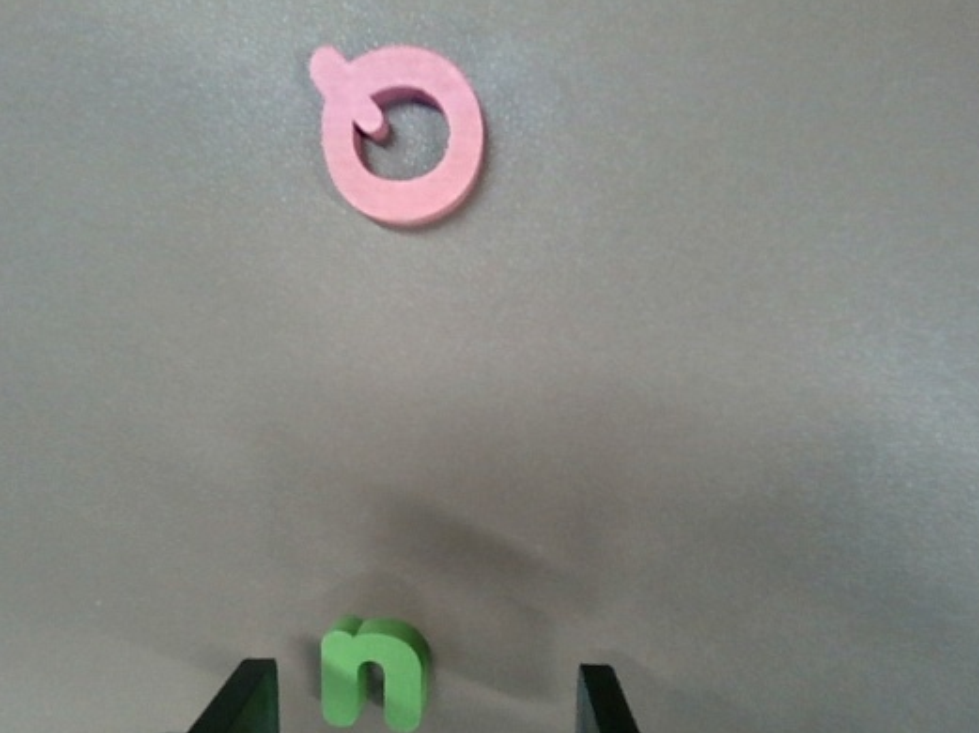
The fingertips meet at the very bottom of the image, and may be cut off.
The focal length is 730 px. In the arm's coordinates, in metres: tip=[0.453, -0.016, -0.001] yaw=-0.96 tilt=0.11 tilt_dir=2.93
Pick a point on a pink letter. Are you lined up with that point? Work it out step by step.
Pink letter: pixel (408, 130)
Going straight down, the gripper lands at: (426, 714)
Offset right in the image ≈ 0.001 m
Offset up in the image ≈ 0.126 m
Image right, in the arm's axes = (cos(yaw), sin(yaw)) = (cos(-0.96), sin(-0.96)) = (0.574, -0.819)
Image up, in the arm's axes = (-sin(yaw), cos(yaw)) = (0.819, 0.574)
Move = offset right * image right + offset up * image up = 0.001 * (0.574, -0.819) + 0.126 * (0.819, 0.574) = (0.104, 0.072) m
Goal = tip + move = (0.453, -0.016) + (0.104, 0.072) = (0.557, 0.056) m
Length of the move = sqrt(0.104^2 + 0.072^2) = 0.126 m
Lined up (within 0.02 m)? 0.126 >= 0.02, so no
